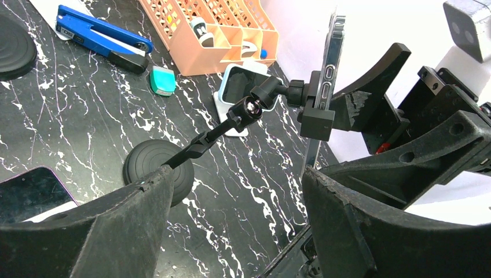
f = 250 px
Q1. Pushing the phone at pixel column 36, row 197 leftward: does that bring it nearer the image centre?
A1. No.

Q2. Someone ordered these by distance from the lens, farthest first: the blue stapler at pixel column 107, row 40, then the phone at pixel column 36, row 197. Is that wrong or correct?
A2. Correct.

